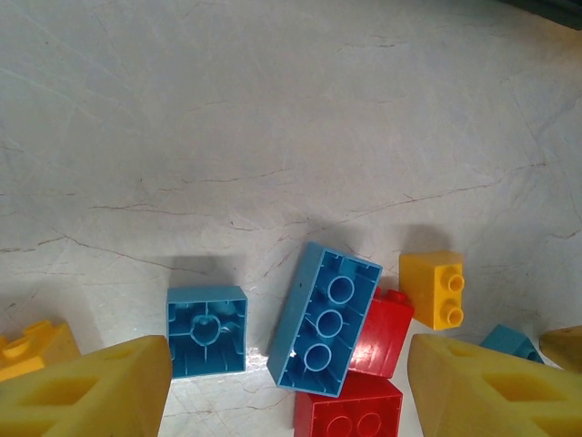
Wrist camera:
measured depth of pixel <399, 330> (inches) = 7.0
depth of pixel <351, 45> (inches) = 6.8
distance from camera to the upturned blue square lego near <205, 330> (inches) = 6.1
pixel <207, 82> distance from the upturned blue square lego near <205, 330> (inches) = 4.3
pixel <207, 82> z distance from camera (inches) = 6.1
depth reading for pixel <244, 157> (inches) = 6.4
